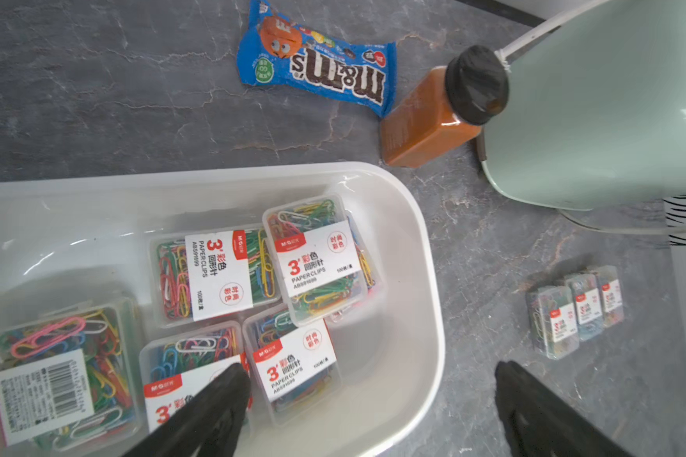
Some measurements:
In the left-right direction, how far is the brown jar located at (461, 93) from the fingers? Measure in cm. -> Close to 5.4 cm to the right.
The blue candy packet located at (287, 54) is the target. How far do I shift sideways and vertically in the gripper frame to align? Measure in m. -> Move the gripper 0.064 m to the left and 0.107 m up.
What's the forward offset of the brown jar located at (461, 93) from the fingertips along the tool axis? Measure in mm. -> About 112 mm.
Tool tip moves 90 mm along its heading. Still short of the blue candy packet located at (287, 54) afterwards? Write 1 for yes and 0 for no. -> 1
